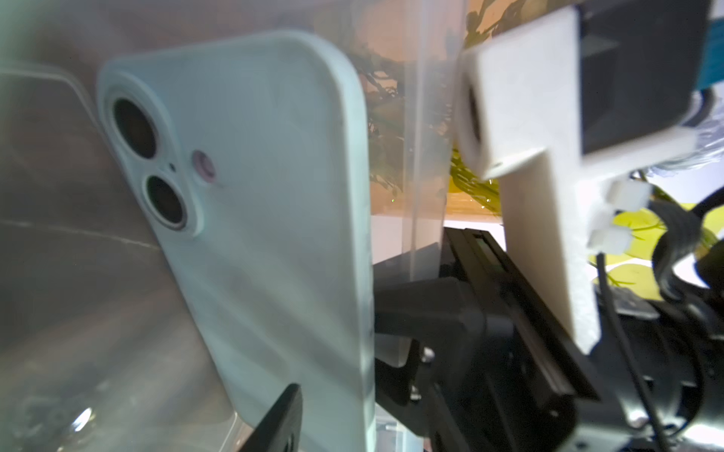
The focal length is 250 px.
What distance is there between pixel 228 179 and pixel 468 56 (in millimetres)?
71

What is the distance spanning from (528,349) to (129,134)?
132 millimetres

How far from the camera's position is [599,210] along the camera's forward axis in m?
0.076

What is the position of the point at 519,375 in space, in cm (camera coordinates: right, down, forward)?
(4.8, 3.8, 7.8)

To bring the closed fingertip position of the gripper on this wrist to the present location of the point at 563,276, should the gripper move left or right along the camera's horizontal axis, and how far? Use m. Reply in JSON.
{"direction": "right", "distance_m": 0.061}

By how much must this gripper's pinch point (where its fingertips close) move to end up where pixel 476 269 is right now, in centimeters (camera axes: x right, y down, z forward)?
(4.5, -4.0, 0.4)

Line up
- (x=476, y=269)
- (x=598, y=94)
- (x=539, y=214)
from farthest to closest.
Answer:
(x=476, y=269) → (x=539, y=214) → (x=598, y=94)

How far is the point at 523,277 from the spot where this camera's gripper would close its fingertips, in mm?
74

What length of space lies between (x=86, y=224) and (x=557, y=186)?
0.127 m

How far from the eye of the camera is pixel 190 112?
66 mm

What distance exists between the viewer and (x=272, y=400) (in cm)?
12.2

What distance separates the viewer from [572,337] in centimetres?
8.0

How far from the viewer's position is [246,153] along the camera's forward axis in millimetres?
67

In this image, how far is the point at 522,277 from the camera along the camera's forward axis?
100 millimetres

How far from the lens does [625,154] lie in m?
0.060

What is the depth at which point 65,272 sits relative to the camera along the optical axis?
67 mm

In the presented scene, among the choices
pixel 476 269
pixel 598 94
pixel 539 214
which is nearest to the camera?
pixel 598 94

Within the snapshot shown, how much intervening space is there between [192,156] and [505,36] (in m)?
0.085

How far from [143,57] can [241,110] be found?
0.099ft

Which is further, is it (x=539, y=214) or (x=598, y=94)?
(x=539, y=214)

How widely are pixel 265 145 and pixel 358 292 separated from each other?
0.046m

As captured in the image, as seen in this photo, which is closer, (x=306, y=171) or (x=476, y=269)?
(x=306, y=171)

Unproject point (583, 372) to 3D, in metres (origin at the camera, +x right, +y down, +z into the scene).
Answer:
(0.061, 0.033, 0.069)

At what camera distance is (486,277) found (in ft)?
0.309

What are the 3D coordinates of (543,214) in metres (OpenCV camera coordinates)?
(0.053, -0.008, 0.074)

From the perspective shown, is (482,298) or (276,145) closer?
(276,145)
